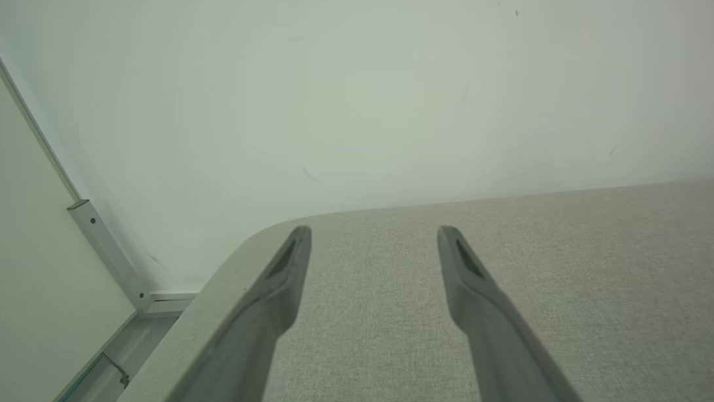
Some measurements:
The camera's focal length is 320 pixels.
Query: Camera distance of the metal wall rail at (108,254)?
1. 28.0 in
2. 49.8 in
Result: 1. 28.0 in
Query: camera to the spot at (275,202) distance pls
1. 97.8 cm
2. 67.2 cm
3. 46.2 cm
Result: 2. 67.2 cm
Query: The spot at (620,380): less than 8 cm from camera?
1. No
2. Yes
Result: 1. No
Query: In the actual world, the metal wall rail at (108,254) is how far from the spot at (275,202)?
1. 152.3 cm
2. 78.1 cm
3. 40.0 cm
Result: 3. 40.0 cm
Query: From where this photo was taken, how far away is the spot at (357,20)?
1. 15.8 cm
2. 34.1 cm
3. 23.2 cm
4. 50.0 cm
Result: 4. 50.0 cm
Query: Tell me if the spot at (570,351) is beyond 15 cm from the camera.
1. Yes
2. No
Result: 1. Yes
